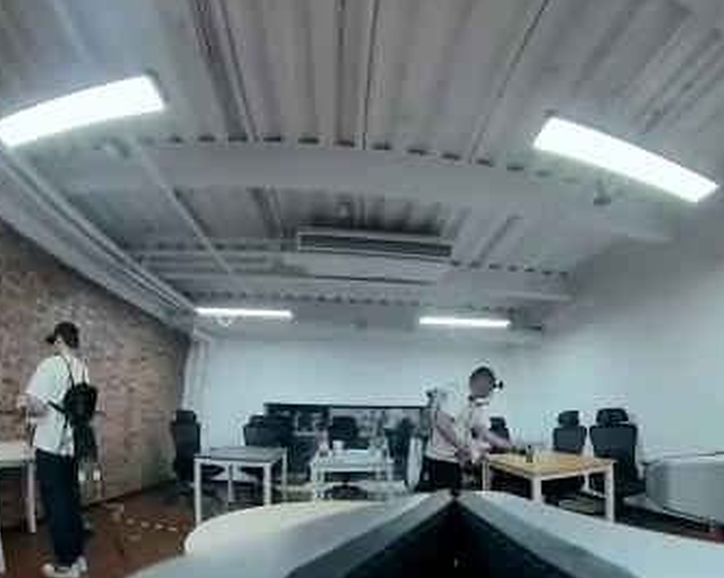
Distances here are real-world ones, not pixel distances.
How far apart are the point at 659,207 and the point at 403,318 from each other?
12.674ft

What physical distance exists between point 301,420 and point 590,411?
4.43 metres

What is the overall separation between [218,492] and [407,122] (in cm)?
501.4

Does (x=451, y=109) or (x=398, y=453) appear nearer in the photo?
(x=451, y=109)

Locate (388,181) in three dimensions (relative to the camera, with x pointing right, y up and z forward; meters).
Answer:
(0.162, 0.750, 2.276)

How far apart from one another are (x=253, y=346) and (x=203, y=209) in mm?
2875

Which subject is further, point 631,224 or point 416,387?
point 416,387

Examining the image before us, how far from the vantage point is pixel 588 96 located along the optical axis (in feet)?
5.20

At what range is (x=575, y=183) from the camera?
2.28 m

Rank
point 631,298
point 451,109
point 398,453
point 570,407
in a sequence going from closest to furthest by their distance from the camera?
point 451,109, point 631,298, point 570,407, point 398,453

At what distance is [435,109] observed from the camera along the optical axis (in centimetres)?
197.0

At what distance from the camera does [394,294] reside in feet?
16.65

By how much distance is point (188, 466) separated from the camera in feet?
12.58

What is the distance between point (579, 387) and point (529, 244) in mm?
2114

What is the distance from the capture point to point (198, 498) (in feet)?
9.60

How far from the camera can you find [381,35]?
1585mm

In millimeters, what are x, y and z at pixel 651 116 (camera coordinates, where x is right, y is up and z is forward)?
(1787, 1247, 1523)

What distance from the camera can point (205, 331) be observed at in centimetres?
543.9

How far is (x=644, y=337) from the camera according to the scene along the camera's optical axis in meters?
2.54

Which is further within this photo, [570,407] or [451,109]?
[570,407]

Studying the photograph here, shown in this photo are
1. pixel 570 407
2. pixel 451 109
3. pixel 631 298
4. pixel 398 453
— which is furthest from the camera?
pixel 398 453

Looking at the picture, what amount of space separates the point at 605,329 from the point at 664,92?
2.80 m

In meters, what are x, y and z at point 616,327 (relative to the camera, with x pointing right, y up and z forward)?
(2.891, -0.376, 3.004)
